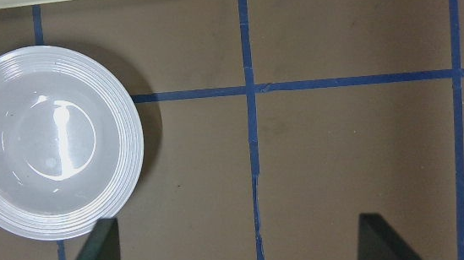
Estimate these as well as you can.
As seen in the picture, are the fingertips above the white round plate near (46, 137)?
No.
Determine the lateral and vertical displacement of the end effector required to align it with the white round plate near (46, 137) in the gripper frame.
Shift 0.207 m left and 0.043 m down.
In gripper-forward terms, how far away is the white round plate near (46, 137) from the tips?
0.312 m ahead.
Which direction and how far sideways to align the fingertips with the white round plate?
My estimate is 0.207 m left.
